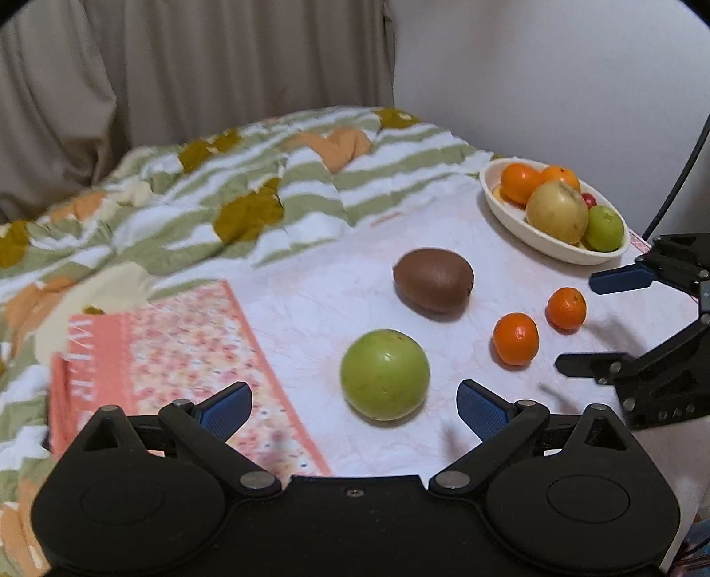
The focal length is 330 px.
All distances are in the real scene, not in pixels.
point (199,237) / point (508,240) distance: 21.6 inches.
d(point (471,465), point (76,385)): 11.4 inches.
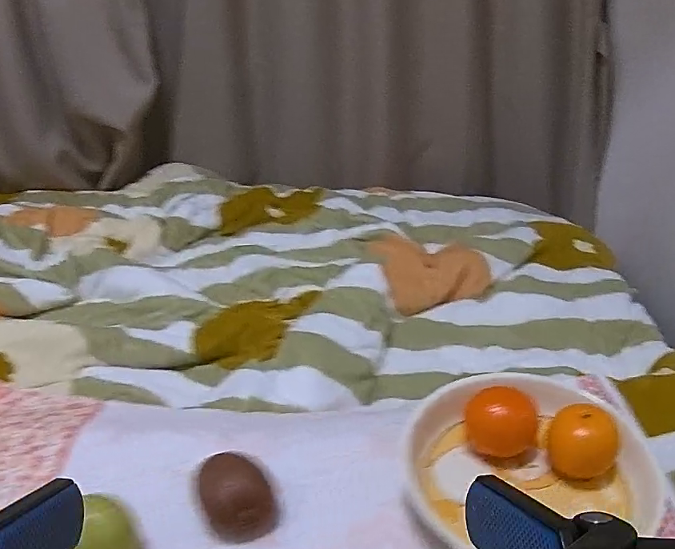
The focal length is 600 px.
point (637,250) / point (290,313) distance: 33.2 inches.
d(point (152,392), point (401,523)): 19.3 inches.
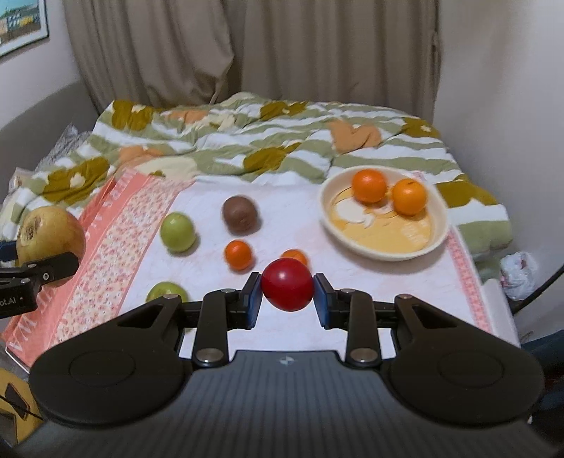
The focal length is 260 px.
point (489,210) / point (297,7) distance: 49.6 inches.
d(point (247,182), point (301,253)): 21.0 inches.
